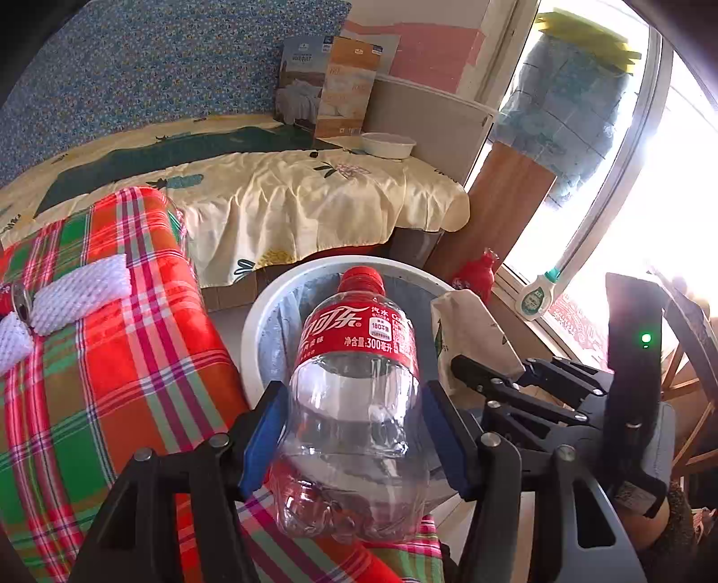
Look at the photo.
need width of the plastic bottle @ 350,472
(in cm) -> 5.1
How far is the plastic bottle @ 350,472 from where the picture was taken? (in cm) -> 8.3
